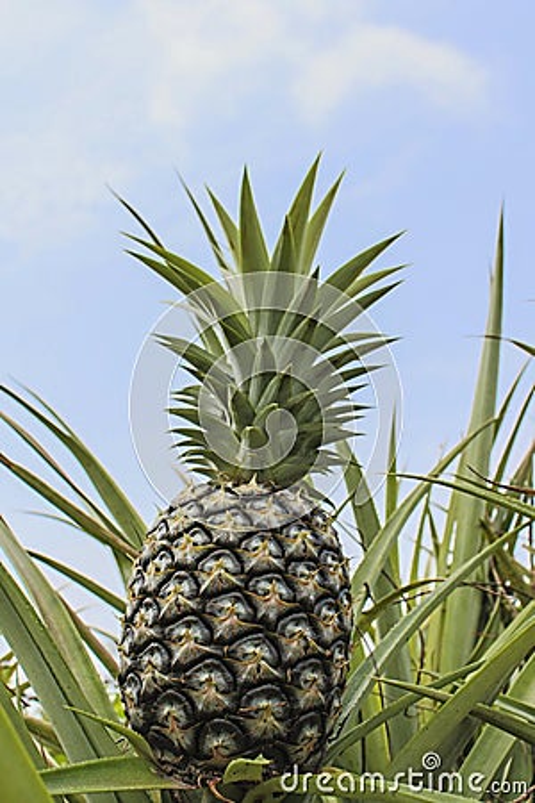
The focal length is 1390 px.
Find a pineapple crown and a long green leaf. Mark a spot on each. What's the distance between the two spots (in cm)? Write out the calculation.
Pineapple crown: at (270, 343), depth ≈ 79.2 cm
Long green leaf: at (473, 505), depth ≈ 94.0 cm
Difference across the image ≈ 17.2 cm
Depth difference = 94.0 − 79.2 = 14.8 cm
Total distance = √(difference across the image² + depth difference²) = √(17.2² + 14.8²) = 22.7 cm
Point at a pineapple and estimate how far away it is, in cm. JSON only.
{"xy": [254, 504], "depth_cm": 74.0}
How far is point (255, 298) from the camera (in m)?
0.804
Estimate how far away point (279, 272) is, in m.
0.803
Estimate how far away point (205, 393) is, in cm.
79.3
